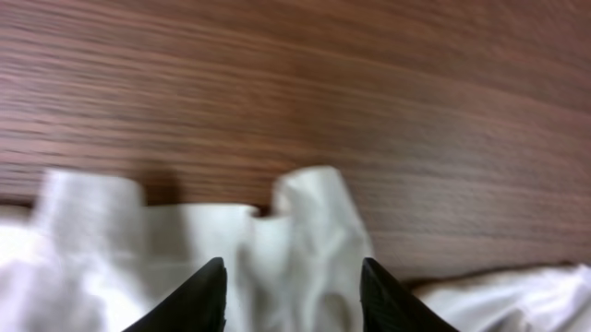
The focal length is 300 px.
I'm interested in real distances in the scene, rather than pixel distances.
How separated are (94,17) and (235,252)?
0.092 metres

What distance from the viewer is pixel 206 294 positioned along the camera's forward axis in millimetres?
77

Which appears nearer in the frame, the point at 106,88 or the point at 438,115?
the point at 106,88

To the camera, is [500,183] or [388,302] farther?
[500,183]

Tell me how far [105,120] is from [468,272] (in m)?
0.165

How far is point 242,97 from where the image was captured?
11.0 cm

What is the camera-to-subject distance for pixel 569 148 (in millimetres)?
151

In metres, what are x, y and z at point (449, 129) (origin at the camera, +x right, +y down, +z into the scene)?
(0.068, -0.017, 0.133)

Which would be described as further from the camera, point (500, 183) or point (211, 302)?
point (500, 183)

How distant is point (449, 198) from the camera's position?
13.5 cm

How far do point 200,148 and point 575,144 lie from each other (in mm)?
183

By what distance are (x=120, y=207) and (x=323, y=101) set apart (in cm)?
8.2

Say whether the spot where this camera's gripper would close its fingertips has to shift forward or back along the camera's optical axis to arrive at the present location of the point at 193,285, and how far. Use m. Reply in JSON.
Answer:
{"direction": "back", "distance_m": 0.022}

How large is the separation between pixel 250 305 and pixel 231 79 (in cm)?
8.3

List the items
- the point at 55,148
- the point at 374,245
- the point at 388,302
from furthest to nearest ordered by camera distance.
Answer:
the point at 374,245 > the point at 55,148 > the point at 388,302

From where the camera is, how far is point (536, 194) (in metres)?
0.148

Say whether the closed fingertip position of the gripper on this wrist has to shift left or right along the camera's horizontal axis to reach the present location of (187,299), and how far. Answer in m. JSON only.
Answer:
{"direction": "left", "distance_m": 0.024}

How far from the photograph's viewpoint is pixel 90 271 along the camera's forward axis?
9.5cm

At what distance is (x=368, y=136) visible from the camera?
0.124 meters

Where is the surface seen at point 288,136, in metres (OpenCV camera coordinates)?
(-0.003, -0.011, 0.115)

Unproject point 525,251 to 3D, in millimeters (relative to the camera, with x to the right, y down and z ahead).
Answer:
(115, 43, 149)

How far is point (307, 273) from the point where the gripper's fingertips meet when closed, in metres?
0.019

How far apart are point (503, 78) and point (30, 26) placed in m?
0.186

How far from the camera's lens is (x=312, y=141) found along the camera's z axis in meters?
0.118

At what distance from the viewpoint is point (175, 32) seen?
0.103 meters

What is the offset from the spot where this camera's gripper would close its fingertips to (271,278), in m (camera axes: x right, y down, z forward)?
(-0.008, 0.007, 0.015)

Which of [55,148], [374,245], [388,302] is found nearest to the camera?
[388,302]
